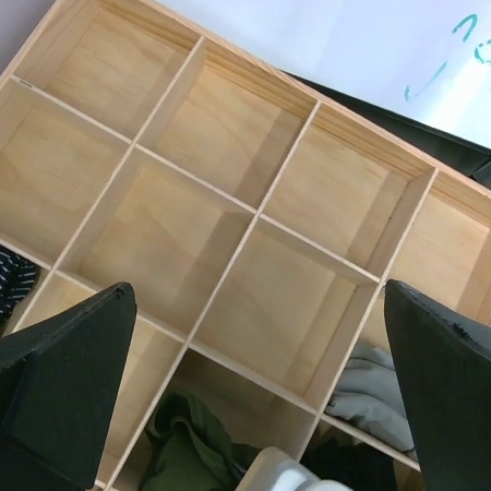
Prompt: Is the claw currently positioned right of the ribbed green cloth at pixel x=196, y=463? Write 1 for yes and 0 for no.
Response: 1

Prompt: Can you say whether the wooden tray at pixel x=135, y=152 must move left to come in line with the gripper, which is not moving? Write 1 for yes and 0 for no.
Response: 0

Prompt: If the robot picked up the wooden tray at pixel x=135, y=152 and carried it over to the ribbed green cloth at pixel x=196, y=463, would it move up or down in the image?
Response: Down.

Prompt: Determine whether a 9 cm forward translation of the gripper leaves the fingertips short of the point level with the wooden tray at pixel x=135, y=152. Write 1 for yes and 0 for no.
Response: 1

